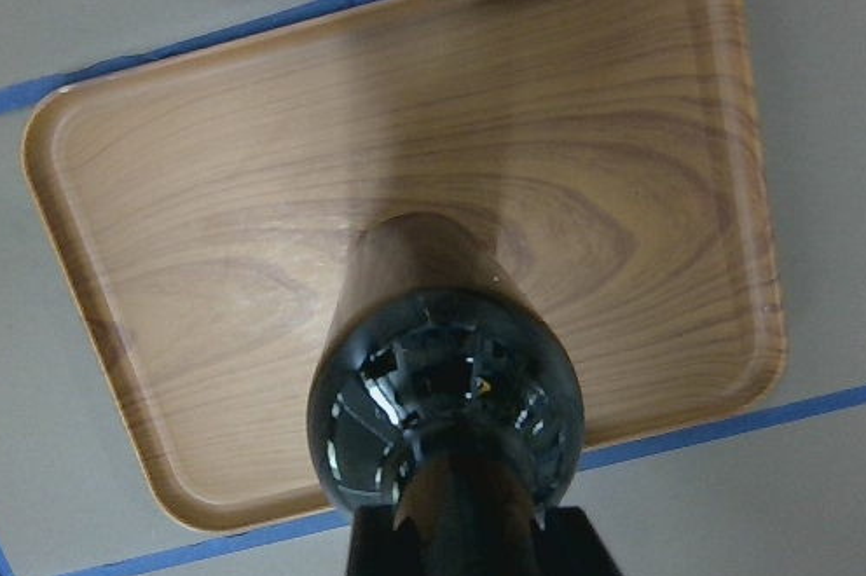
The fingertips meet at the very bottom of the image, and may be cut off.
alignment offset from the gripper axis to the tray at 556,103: 5 cm to the right / 11 cm up
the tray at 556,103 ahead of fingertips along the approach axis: 20 cm
